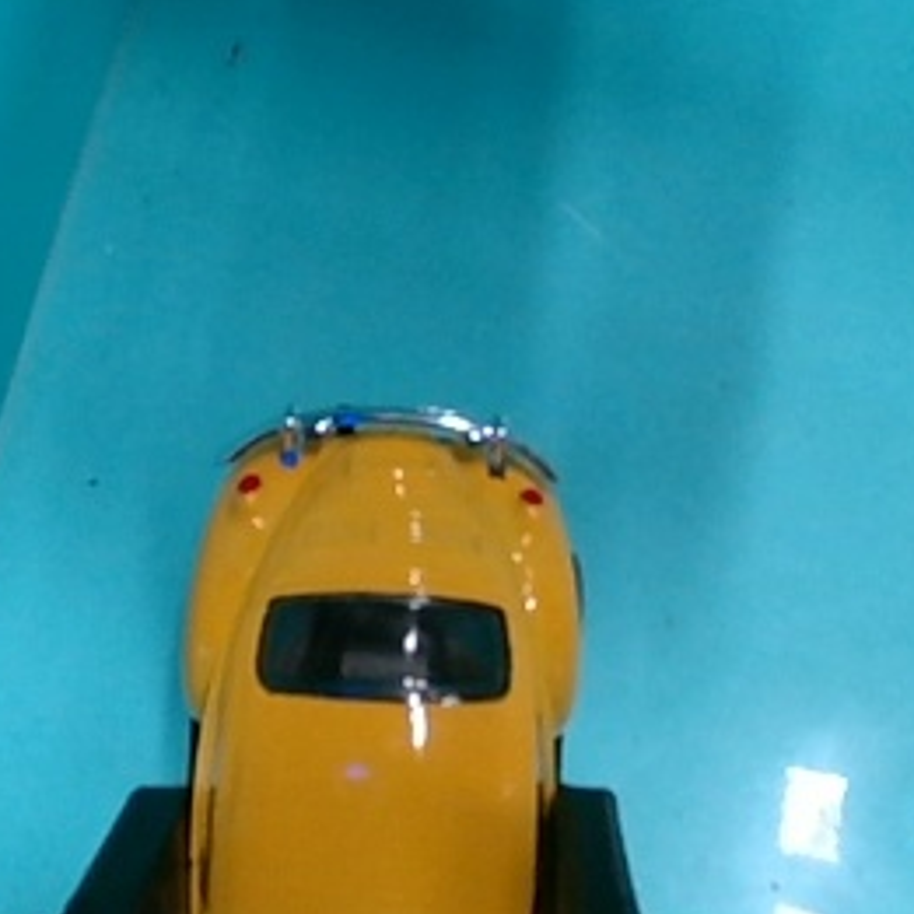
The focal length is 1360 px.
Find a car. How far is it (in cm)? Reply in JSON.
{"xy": [383, 614], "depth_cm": 14.4}
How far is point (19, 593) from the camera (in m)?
0.20
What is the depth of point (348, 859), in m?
0.14
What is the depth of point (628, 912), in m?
0.13
